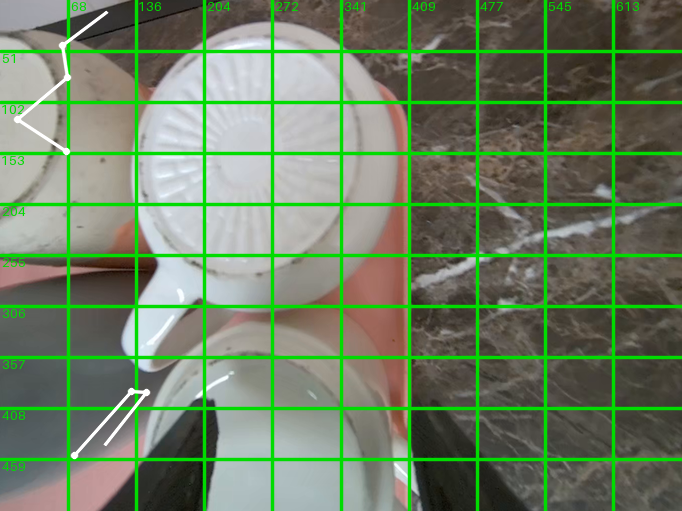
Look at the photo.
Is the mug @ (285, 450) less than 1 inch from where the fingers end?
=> Yes.
